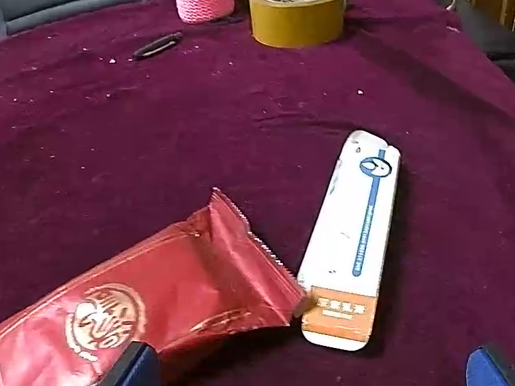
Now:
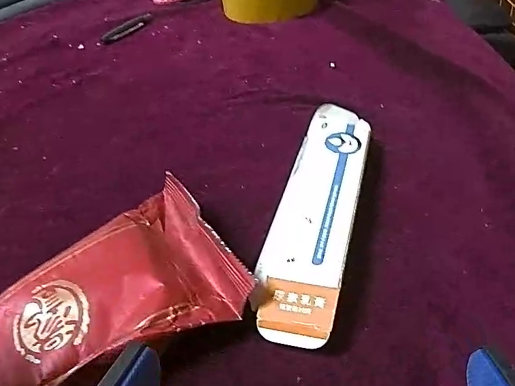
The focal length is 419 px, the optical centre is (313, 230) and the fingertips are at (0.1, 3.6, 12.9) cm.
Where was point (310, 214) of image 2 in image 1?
[347, 230]
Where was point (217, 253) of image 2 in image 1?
[266, 264]
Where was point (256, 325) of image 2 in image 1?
[301, 330]
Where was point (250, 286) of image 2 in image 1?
[299, 295]
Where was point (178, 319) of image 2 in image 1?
[232, 323]
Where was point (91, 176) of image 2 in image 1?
[130, 187]
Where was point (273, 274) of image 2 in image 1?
[317, 283]
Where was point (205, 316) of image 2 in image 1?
[256, 321]
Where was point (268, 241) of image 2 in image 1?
[307, 254]
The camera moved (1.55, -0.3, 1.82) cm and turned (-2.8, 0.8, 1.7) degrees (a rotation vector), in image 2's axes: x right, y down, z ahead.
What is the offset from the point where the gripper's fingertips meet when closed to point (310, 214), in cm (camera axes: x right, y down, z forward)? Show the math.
In image 1: (347, 230)
Lens distortion: small
With the camera's turn undone = (347, 230) rotated by (2.8, -0.8, -1.7) degrees = (341, 209)
Shift in x = 341 − 310 = 31 px
Pixels from centre = 341 − 313 = 28 px
Depth = (focal length × move right − pixels from centre × move ahead) / shift = (419 × 1.55 − 28 × 1.82) / 31 = (649.45 − 50.96) / 31 = 598.49 / 31 = 19.3 cm
Right of the camera = (x − centre x) × depth / focal length = (310 − 313) × 19.3 / 419 = -0.1 cm
Down from the camera = (y − centre y) × depth / focal length = (214 − 230) × 19.3 / 419 = -0.7 cm
Offset = (right, down, depth) − fingertips = (-0.1, -0.7, 19.3) − (0.1, 3.6, 12.9) = (-0.2, -4.3, 6.4) cm
Between the fingers? no
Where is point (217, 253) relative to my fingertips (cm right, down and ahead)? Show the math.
In image 1: (266, 264)
Lens distortion: small
With the camera's turn undone = (266, 264) rotated by (2.8, -0.8, -1.7) degrees = (261, 245)
Shift in x = 261 − 217 = 44 px
Pixels from centre = 261 − 313 = -52 px
Depth = (focal length × move right − pixels from centre × move ahead) / shift = (419 × 1.55 − (-52) × 1.82) / 44 = (649.45 − (-94.64)) / 44 = 744.09 / 44 = 16.9 cm
Right of the camera = (x − centre x) × depth / focal length = (217 − 313) × 16.9 / 419 = -3.9 cm
Down from the camera = (y − centre y) × depth / focal length = (253 − 230) × 16.9 / 419 = 0.9 cm
Offset = (right, down, depth) − fingertips = (-3.9, 0.9, 16.9) − (0.1, 3.6, 12.9) = (-4.0, -2.7, 4.0) cm
Between the fingers? no
